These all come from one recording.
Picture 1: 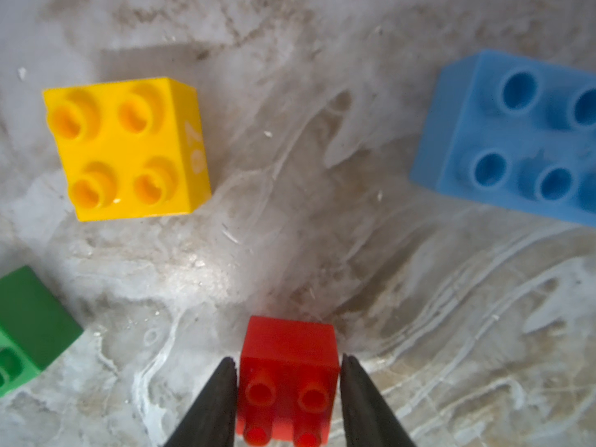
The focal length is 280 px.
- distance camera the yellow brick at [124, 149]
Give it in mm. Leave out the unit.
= 69
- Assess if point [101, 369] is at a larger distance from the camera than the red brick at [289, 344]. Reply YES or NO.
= YES
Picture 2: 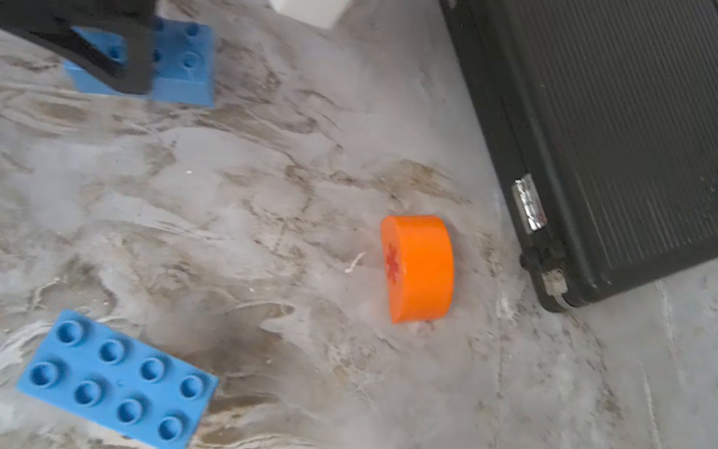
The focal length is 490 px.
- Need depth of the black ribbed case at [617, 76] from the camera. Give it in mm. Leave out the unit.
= 321
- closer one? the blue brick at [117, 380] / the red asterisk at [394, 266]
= blue brick
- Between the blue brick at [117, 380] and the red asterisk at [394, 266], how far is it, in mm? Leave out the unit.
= 155
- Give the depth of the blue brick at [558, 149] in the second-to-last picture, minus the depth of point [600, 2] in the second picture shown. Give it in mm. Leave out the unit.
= -268
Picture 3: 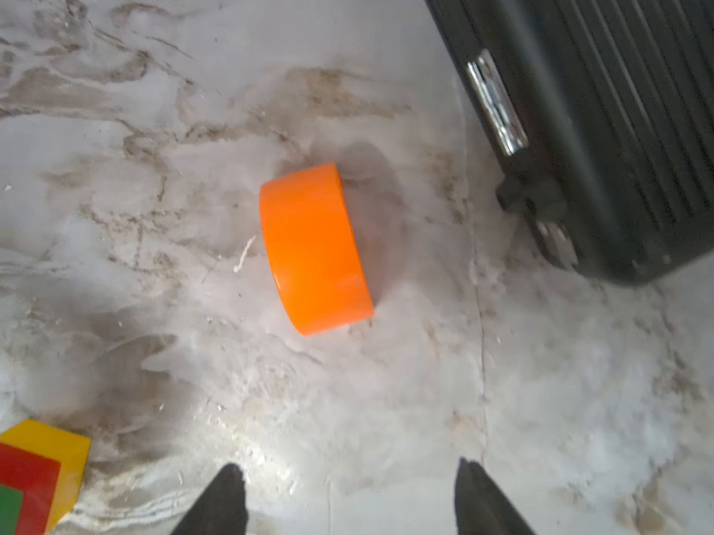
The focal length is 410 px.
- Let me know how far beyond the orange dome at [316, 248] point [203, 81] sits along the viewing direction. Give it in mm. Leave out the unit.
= 31
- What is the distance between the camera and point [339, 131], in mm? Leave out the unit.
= 179
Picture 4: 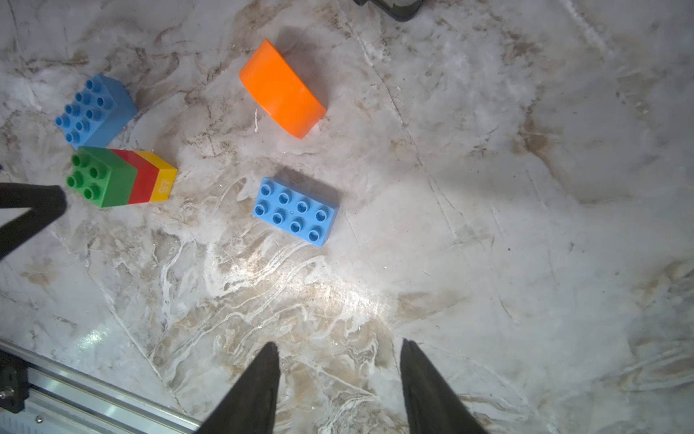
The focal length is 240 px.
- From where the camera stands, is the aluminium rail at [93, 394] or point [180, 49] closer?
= point [180, 49]
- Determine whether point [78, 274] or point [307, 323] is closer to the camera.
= point [307, 323]
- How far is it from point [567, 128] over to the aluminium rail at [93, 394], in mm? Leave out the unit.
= 542
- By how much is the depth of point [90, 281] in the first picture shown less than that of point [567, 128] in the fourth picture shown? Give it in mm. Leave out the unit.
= 68
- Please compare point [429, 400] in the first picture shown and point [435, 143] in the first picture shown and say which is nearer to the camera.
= point [435, 143] in the first picture shown
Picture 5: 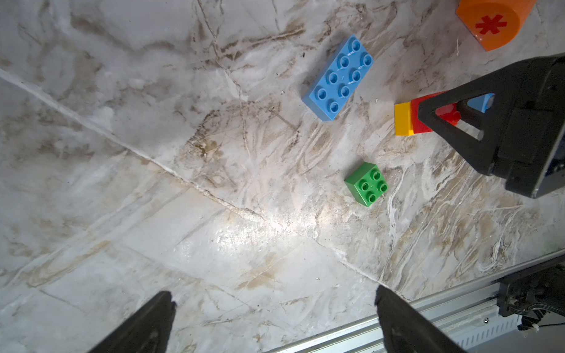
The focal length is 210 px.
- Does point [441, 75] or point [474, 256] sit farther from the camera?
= point [474, 256]
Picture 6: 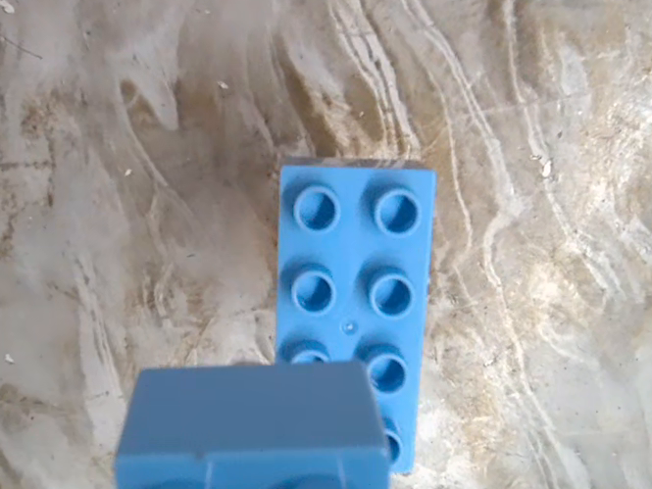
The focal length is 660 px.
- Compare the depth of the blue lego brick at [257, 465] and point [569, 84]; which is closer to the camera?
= blue lego brick at [257, 465]
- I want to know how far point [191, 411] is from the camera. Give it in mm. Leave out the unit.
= 82
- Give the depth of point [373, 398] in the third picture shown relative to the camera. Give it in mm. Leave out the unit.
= 189
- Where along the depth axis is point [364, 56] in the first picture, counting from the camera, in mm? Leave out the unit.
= 79
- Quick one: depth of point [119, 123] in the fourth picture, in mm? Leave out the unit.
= 228
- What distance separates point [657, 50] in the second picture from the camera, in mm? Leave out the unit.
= 334
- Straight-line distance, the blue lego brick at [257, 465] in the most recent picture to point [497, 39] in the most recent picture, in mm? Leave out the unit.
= 164
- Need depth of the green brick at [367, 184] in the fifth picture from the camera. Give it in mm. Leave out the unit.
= 217
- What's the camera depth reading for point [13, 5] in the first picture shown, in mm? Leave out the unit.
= 75
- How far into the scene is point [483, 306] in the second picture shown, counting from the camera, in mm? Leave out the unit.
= 320
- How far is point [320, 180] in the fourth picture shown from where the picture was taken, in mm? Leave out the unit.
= 207
